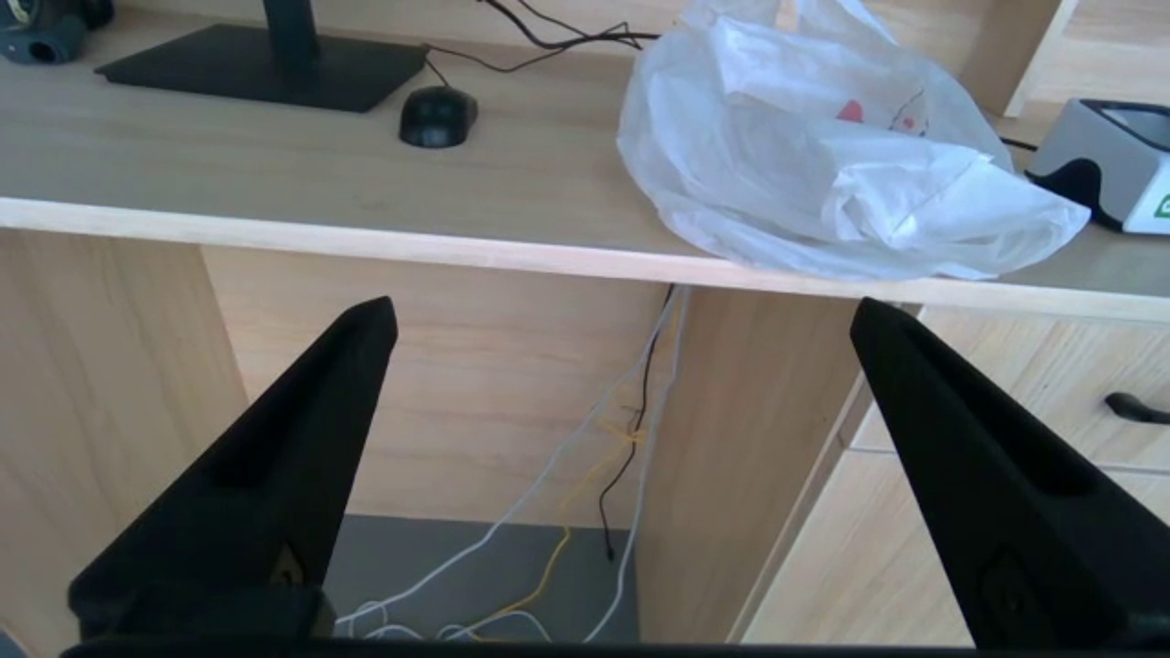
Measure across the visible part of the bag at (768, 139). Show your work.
Physical span ≈ 23.2 cm
Endpoints: (618, 139), (997, 139)
Apparent span = 997 − 618 = 379 px
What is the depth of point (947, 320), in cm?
35.8
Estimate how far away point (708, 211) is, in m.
0.321
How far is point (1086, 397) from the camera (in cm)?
40.0
